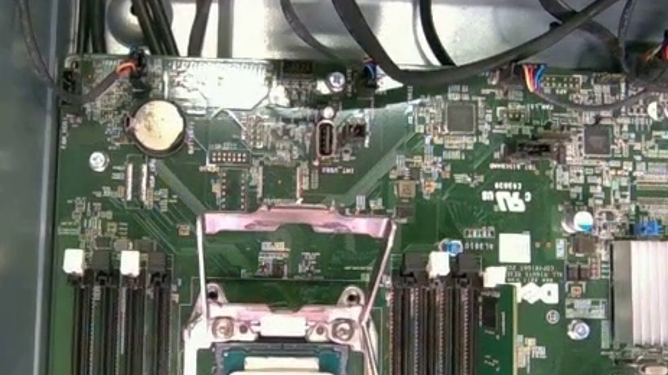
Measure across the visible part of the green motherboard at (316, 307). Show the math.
True size ~ 22.7 cm
Endpoints: (52, 301), (623, 315)
Size in the image = sqrt((623 - 52)**2 + (315 - 301)**2) = 571 px
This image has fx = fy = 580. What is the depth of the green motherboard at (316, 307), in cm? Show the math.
Depth = focal length * true size / size in the image = 580 * 22.7 / 571 = 23.1 cm
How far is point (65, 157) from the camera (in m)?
0.228
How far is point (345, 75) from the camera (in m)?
0.234
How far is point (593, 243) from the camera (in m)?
0.230
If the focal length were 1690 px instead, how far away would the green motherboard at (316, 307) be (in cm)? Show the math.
Depth = focal length * true size / size in the image = 1690 * 22.7 / 571 = 67.2 cm
